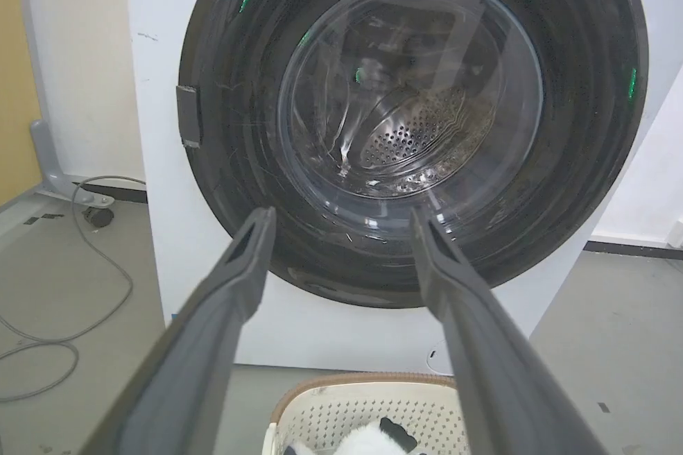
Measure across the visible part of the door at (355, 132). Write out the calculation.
Actual size ~ 48.5 cm
Edges: (180, 132), (635, 132)
Size in pixels = 635 - 180 = 455 px
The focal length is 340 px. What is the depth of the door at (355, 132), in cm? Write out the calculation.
Depth = focal length * actual size / size in pixels = 340 * 48.5 / 455 = 36.2 cm
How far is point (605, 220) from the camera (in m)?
1.110
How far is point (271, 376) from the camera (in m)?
0.603
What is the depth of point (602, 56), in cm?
33.2
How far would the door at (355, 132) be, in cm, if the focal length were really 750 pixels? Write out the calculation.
Depth = focal length * actual size / size in pixels = 750 * 48.5 / 455 = 79.9 cm
